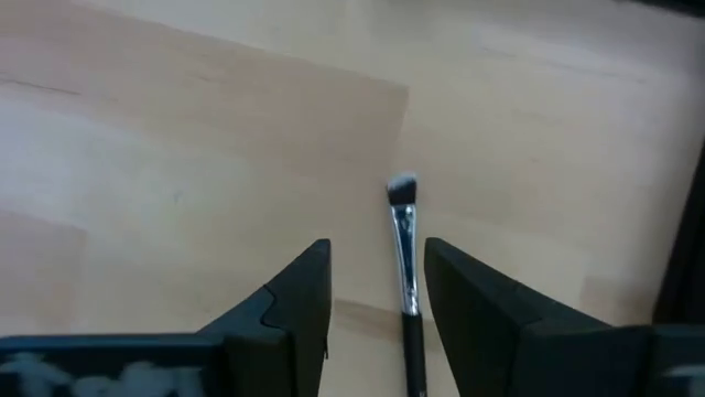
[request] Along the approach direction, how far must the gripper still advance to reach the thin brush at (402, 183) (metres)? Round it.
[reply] 0.04 m
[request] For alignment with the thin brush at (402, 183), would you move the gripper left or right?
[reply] Right
